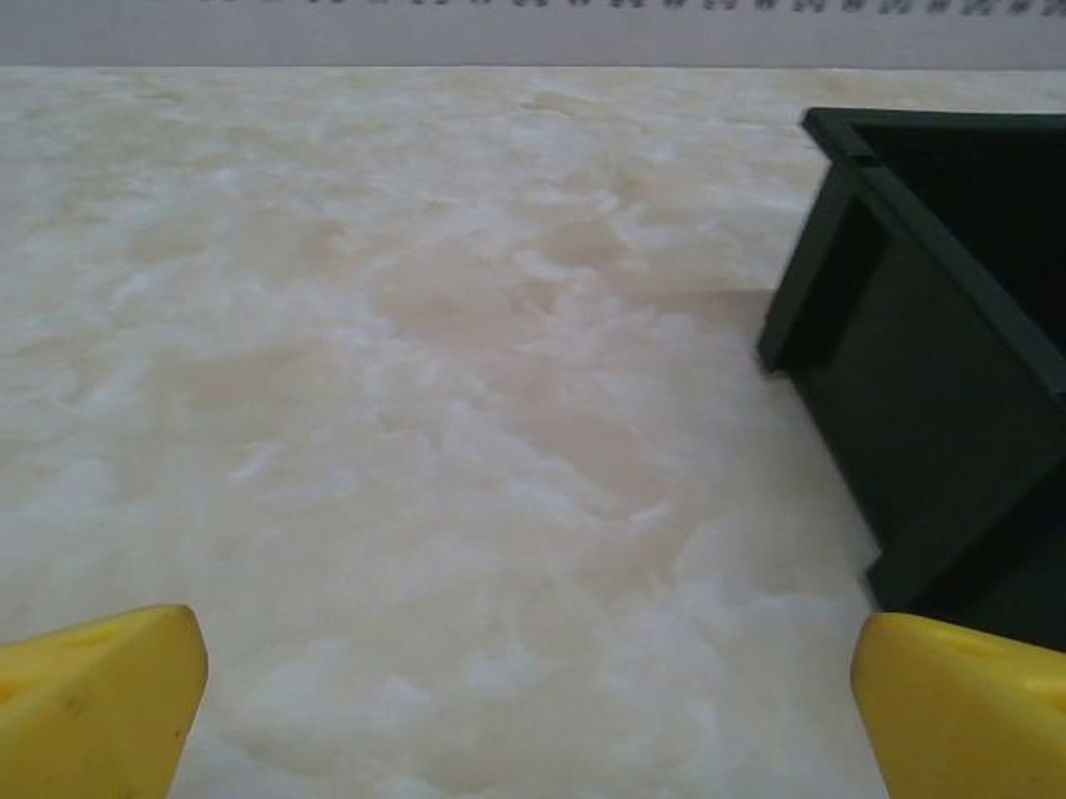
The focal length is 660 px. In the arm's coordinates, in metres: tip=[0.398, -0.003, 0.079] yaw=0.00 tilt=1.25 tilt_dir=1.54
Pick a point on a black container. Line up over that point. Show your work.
Black container: pixel (933, 367)
Spot straight below the gripper: (502, 782)
Gap right in the image ≈ 0.099 m
Gap up in the image ≈ 0.076 m
Image right, in the arm's axes = (cos(yaw), sin(yaw)) = (cos(0.00), sin(0.00)) = (1.000, 0.000)
Image up, in the arm's axes = (-sin(yaw), cos(yaw)) = (0.000, 1.000)
Move = gap right × image right + gap up × image up = 0.099 × (1.000, 0.000) + 0.076 × (0.000, 1.000) = (0.099, 0.076) m
Goal = tip + move = (0.398, -0.003) + (0.099, 0.076) = (0.497, 0.073) m
Length of the move = √(0.099² + 0.076²) = 0.125 m
Lined up before moving (within 0.02 m)? 0.125 ≥ 0.02, so no
